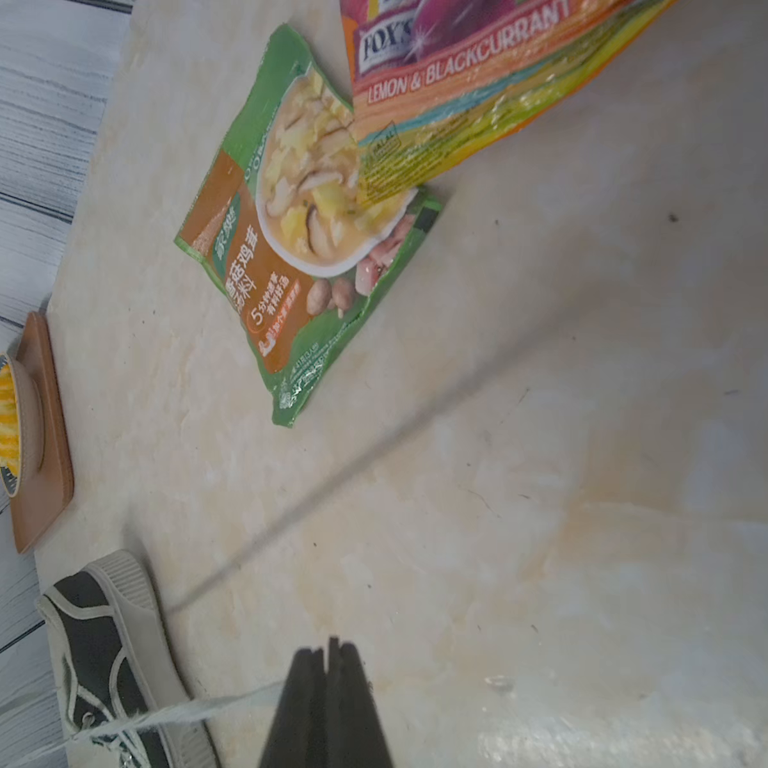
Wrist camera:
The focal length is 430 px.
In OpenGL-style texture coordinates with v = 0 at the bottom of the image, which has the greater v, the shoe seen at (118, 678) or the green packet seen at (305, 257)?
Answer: the green packet
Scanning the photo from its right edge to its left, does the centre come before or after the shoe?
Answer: before
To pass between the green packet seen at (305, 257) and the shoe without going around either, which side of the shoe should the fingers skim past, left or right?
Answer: right
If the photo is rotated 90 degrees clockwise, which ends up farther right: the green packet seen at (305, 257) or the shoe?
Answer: the green packet
